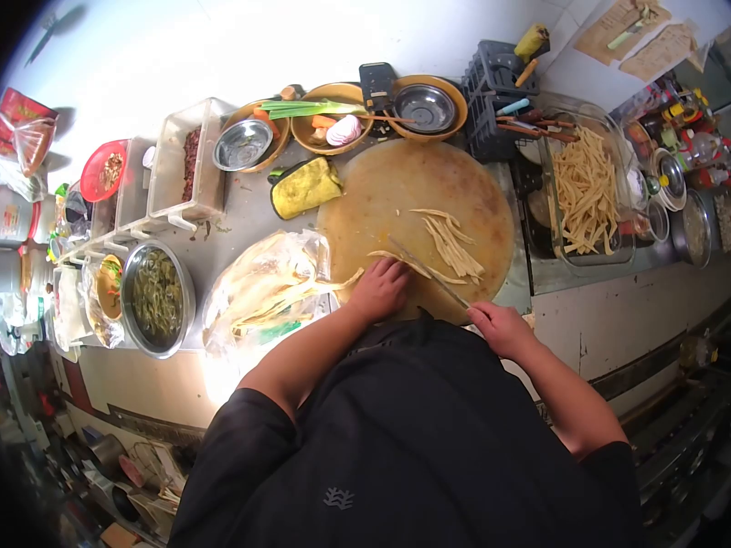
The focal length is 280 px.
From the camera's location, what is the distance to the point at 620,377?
1271 mm

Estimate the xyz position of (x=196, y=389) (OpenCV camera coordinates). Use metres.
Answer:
(-1.007, 0.666, 1.326)

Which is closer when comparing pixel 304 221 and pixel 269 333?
pixel 269 333

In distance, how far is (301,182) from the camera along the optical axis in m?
0.576

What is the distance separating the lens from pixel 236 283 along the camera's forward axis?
0.542 m

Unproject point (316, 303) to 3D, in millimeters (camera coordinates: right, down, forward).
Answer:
(-106, 63, 602)

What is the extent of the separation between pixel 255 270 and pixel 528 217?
605 mm

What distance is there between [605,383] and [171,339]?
223.9 centimetres

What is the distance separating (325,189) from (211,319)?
390 mm

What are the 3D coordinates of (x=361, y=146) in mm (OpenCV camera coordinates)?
(-14, -296, 607)

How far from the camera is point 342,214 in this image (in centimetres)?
58.7

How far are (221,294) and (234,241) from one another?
141 mm

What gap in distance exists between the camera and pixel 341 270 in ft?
1.938

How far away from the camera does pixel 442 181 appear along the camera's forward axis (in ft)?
1.877

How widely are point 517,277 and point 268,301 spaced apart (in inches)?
22.23

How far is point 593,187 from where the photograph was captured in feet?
1.293

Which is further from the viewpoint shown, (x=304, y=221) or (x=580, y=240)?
(x=304, y=221)

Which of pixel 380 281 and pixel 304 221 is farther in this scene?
pixel 304 221

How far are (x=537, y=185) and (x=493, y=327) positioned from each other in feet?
1.009

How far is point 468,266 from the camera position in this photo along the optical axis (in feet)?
1.840

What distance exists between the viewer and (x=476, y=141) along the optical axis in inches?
20.95
